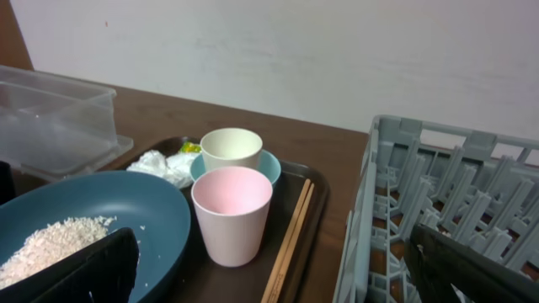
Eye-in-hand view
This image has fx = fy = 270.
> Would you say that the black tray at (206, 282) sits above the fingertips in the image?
No.
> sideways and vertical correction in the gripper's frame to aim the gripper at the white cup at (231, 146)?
To center the white cup at (231, 146) on the tool axis, the gripper moves 4.8 cm left and 7.2 cm down.
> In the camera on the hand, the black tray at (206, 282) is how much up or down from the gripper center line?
Just 15.7 cm down.
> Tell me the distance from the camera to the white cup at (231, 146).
The white cup at (231, 146) sits about 35.8 cm away.
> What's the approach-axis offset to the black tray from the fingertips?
About 11.6 cm.
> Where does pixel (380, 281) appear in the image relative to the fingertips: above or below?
In the image, pixel (380, 281) is below the fingertips.
